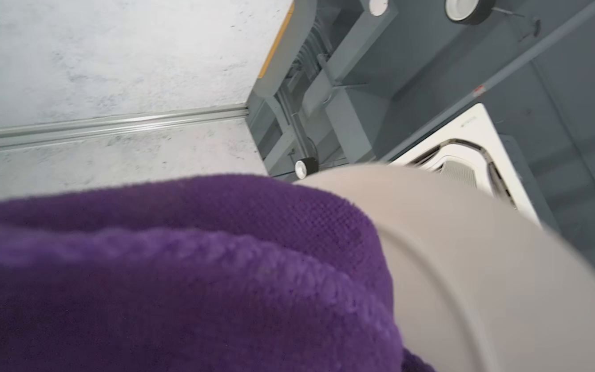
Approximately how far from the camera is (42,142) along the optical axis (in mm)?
670

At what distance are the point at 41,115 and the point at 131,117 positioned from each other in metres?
0.16

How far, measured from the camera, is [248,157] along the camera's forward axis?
867mm

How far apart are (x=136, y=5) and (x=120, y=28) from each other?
2.00 inches

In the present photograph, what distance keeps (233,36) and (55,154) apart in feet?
1.48

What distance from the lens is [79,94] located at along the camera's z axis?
0.63 m

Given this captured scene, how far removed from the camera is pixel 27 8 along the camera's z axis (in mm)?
464

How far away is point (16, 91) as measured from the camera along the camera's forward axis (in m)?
0.57

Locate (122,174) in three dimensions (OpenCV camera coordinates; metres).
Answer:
(-0.405, -0.022, 0.720)

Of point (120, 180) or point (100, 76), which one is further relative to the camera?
point (120, 180)

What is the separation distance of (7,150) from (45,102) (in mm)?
136

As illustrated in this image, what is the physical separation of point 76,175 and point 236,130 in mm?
386

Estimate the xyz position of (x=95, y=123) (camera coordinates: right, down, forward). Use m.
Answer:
(-0.452, -0.128, 0.706)

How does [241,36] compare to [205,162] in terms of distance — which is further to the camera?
[205,162]

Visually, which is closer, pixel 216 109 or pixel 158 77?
pixel 158 77

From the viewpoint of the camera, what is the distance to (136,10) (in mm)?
527

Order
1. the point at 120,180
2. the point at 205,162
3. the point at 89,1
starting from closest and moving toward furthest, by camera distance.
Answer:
the point at 89,1 < the point at 120,180 < the point at 205,162

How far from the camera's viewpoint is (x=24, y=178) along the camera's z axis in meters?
0.64

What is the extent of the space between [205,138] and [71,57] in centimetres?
32.5

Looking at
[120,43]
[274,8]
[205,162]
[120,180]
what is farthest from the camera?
[205,162]

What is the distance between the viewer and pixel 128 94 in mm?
681

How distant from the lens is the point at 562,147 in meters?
1.57

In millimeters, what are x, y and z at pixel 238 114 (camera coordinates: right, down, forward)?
(-167, -191, 883)
